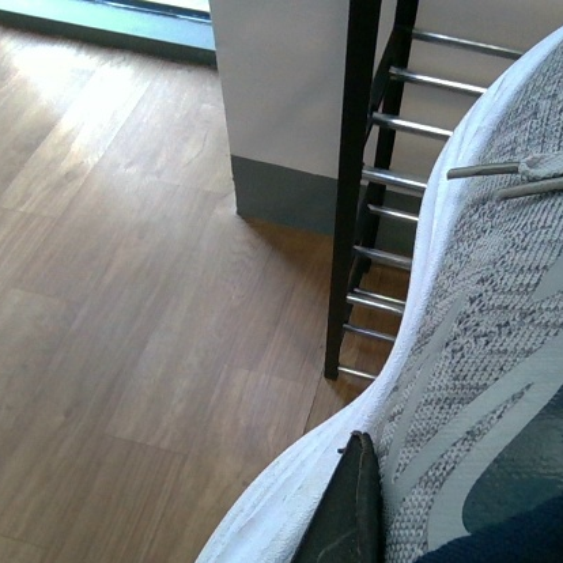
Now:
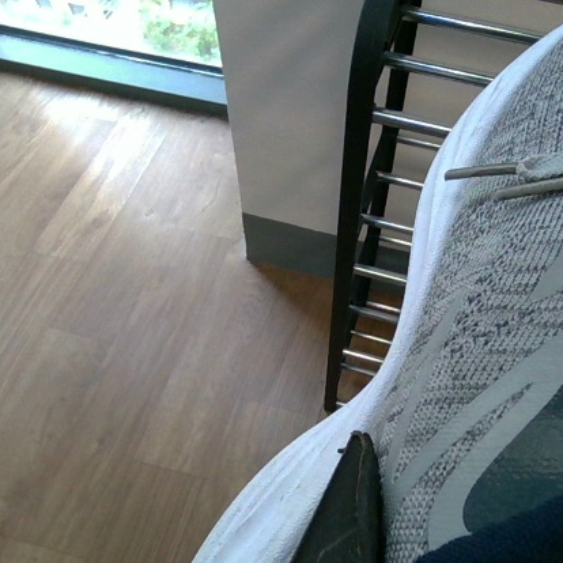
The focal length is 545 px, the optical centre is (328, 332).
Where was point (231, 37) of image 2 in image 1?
out of view
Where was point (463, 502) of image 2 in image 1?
on the gripper
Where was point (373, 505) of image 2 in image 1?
on the gripper
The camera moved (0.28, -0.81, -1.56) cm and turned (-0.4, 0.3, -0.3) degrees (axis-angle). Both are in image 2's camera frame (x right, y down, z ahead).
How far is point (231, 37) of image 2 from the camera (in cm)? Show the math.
Match in image 1: out of view, so can't triangulate
Depth by eye ≈ 52.3 cm
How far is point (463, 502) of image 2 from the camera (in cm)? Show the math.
Match in image 1: it moves with the camera, so can't triangulate
Depth by eye ≈ 6.6 cm
